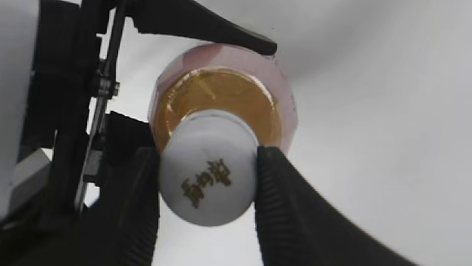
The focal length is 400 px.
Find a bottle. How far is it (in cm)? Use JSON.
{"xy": [222, 100], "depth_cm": 16.2}
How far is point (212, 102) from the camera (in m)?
0.162
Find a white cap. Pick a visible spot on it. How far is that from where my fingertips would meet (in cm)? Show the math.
Where the fingertips would meet: pixel (209, 177), depth ≈ 12.1 cm
White cap: pixel (208, 159), depth ≈ 11.9 cm
Ahead = object depth - fingertip depth = 11.9 - 12.1 = -0.2 cm
Right of the fingertips ≈ 0.0 cm
Down from the fingertips ≈ -0.6 cm
Total distance = √(ahead² + right² + down²) = √((-0.2)² + 0.0² + (-0.6)²) = 0.6 cm
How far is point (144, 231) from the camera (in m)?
0.094
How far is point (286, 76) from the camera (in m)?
0.314
